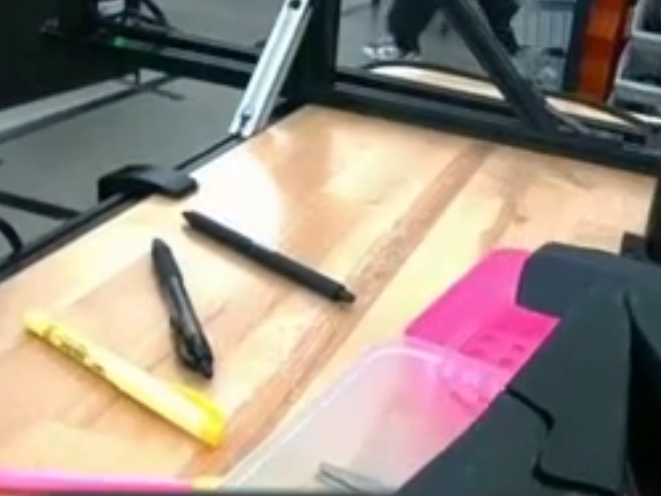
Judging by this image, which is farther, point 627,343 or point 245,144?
point 245,144

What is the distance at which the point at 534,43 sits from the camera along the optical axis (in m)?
2.522

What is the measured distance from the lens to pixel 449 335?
0.437 meters

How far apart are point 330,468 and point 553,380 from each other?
0.956 feet

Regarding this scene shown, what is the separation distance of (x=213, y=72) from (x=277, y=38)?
0.345 ft

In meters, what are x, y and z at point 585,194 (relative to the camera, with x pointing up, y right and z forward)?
(0.038, 0.188, 0.620)

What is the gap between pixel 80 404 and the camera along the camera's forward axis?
39.8 cm

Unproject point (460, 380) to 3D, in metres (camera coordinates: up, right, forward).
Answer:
(-0.057, 0.056, 0.371)

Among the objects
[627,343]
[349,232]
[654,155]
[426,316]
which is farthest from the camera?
[654,155]

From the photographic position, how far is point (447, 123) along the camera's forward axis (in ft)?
2.367

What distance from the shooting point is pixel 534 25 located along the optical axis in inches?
98.52

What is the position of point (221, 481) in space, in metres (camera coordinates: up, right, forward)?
(-0.089, -0.039, 0.358)

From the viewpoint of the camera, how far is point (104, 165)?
2.438 metres

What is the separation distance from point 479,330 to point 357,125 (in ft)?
1.035

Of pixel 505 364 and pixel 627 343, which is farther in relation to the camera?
pixel 505 364

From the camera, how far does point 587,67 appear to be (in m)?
2.327

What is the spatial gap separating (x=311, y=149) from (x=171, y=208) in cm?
13.8

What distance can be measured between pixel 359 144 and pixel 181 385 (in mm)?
319

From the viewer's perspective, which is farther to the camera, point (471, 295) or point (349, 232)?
point (349, 232)

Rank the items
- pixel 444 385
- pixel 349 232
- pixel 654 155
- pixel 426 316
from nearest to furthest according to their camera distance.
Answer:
pixel 444 385 → pixel 426 316 → pixel 349 232 → pixel 654 155

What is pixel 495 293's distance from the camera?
1.499ft

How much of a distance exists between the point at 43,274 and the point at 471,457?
45.1 cm

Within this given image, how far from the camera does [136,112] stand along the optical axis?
279.1 cm
